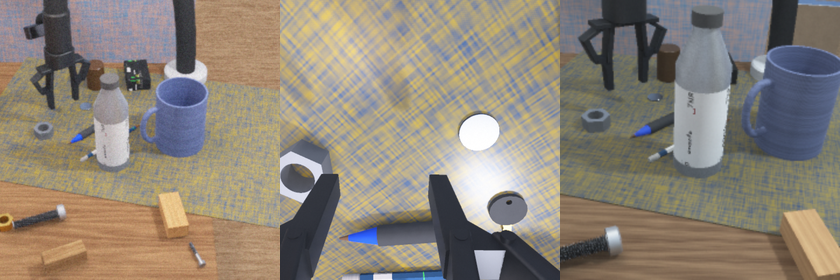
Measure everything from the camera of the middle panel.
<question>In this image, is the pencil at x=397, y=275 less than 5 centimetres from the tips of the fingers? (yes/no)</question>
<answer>No.</answer>
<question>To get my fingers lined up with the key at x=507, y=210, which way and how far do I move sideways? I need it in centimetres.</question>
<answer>Right 8.1 centimetres.</answer>
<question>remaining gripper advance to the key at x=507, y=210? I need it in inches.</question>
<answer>1.4 inches.</answer>
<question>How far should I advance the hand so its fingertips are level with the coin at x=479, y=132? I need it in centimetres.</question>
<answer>3.7 centimetres.</answer>
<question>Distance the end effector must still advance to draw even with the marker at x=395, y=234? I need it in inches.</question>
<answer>1.2 inches.</answer>
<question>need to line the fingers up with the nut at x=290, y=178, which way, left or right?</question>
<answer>Left.</answer>
